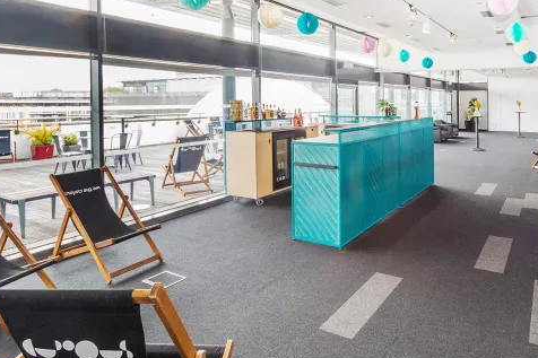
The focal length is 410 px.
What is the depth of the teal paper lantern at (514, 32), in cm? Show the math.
Opposite edges: (515, 20), (515, 43)
True span ≈ 40.0 cm
Span in the image = 43 − 20 = 23 px
Depth = focal length × true span / span in the image = 410 × 40.0 / 23 = 713.0 cm
